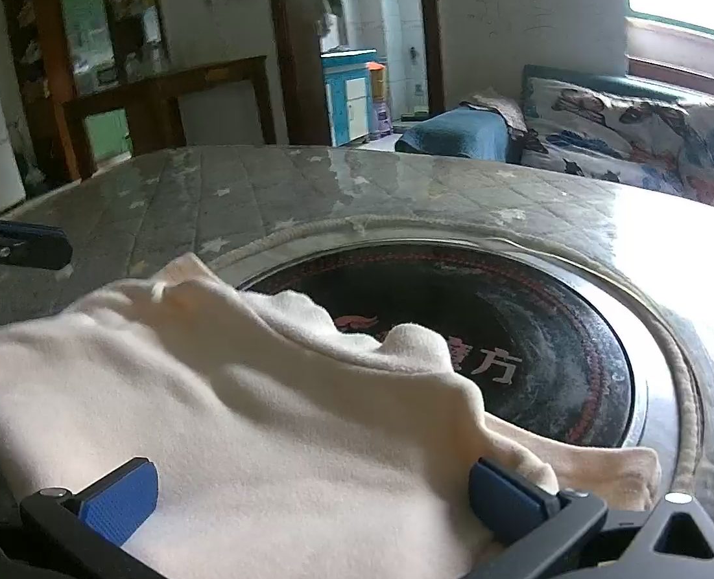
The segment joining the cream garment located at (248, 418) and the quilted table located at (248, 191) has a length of 35.4 cm.
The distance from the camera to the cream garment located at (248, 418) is 17.7 cm.
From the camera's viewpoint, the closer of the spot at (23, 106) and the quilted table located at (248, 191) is the quilted table located at (248, 191).
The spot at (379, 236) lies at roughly 35.9 cm from the camera.
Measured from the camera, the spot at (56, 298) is 32.0 cm away.
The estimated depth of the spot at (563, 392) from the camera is 20.6 cm.
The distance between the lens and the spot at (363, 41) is 413.8 cm.
